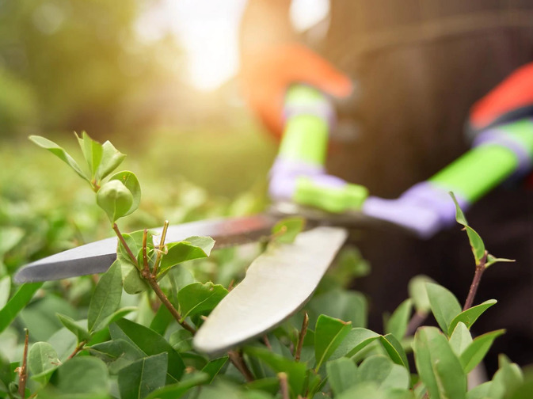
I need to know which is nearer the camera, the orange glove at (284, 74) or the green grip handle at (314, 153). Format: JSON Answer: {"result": "green grip handle"}
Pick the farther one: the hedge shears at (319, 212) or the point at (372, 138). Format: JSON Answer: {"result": "point at (372, 138)"}
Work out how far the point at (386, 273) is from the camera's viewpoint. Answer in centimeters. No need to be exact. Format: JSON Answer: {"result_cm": 71}
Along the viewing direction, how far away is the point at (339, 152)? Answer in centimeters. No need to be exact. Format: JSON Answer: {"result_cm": 71}
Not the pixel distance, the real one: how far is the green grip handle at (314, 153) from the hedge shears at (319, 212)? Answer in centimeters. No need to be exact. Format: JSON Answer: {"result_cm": 11}
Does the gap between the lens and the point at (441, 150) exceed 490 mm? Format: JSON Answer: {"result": true}
